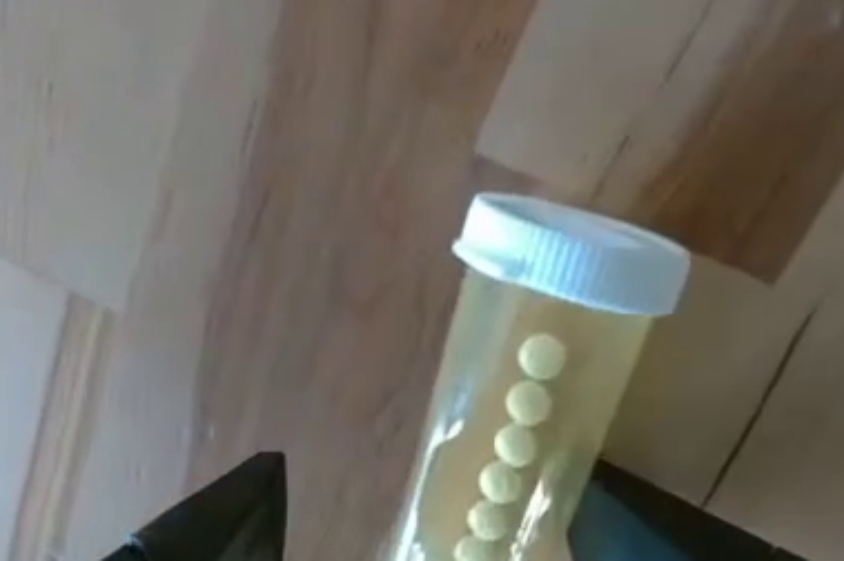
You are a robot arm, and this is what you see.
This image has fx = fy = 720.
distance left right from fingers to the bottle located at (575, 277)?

right 0.013 metres

